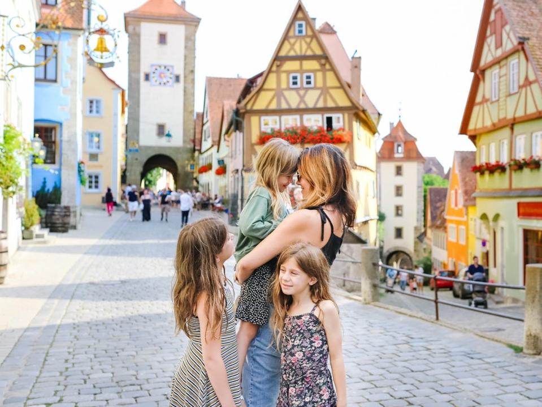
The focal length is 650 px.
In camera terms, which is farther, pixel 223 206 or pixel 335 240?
pixel 223 206

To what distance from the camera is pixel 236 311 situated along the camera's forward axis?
2961mm

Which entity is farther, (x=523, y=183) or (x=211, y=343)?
(x=523, y=183)

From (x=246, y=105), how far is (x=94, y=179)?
17280 millimetres

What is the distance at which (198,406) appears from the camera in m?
2.88

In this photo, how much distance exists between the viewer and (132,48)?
169 ft

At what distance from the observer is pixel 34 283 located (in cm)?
1145

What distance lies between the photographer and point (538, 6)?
2198cm

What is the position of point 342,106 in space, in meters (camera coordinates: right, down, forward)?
(3.13, -4.24, 28.20)

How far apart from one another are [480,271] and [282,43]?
12.7 m

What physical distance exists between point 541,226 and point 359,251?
5.95 m

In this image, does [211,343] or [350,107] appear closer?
[211,343]

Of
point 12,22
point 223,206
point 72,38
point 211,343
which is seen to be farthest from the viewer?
point 223,206

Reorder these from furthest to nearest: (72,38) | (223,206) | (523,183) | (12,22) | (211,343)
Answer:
(223,206) → (72,38) → (523,183) → (12,22) → (211,343)

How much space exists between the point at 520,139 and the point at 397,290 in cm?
1401

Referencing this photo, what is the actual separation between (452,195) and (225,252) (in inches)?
1484

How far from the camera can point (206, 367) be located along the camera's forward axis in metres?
2.81

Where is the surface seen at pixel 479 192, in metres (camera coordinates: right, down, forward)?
(7.96, -0.43, 24.67)

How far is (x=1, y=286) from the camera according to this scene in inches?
430

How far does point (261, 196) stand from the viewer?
294 cm

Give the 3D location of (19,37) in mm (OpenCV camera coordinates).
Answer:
(-5849, -3851, 15031)

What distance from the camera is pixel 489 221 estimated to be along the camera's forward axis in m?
23.9

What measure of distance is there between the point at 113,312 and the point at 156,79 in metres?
45.2
